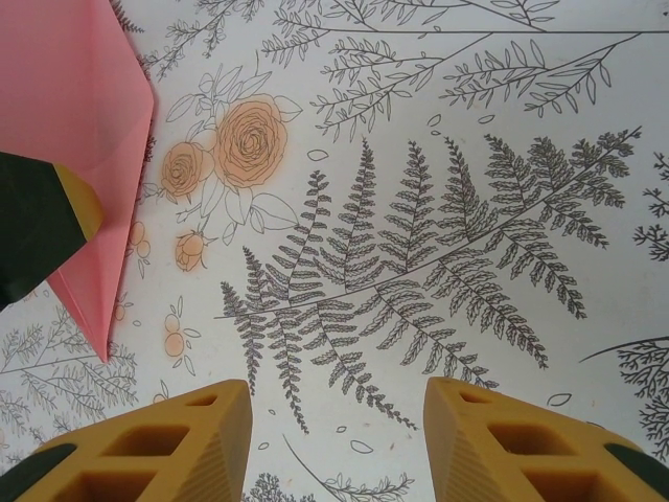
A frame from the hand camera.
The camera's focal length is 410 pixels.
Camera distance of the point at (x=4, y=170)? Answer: 15.5 cm
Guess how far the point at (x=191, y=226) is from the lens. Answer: 19.1 cm
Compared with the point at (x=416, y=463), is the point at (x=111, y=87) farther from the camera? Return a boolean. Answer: True
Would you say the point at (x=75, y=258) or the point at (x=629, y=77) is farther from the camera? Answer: The point at (x=75, y=258)
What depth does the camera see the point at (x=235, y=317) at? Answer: 17.6 cm
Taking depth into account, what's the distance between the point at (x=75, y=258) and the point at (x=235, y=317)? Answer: 9.6 cm
